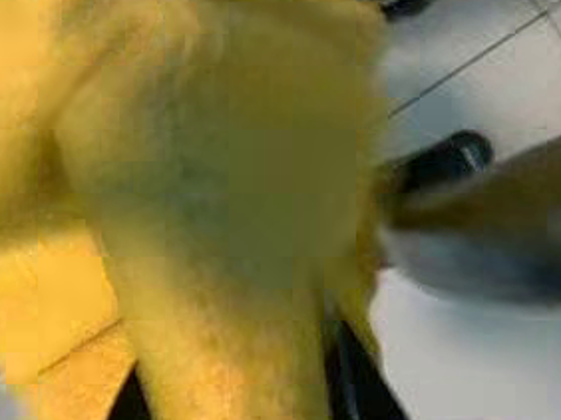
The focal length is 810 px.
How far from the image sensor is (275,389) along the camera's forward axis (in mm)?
68

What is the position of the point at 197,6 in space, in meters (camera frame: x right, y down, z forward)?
(-0.008, -0.019, 0.076)

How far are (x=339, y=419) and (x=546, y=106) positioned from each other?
814mm

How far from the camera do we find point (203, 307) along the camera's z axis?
6.6 centimetres

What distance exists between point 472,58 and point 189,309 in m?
0.834

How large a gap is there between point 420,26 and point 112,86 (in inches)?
33.04

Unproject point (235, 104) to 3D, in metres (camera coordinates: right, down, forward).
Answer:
(-0.004, -0.010, 0.074)

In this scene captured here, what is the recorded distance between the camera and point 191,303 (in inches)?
2.61

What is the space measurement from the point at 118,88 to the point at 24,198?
2.8cm

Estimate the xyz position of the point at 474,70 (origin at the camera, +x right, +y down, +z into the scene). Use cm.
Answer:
(19.6, -14.4, 85.3)

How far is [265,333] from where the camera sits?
0.226ft

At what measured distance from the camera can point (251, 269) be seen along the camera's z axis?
0.070 m

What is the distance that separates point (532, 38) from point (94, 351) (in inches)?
32.06

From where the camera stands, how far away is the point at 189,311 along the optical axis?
0.066 meters

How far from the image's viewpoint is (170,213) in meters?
0.066

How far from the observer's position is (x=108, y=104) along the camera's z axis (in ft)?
0.226

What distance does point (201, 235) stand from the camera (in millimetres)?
67
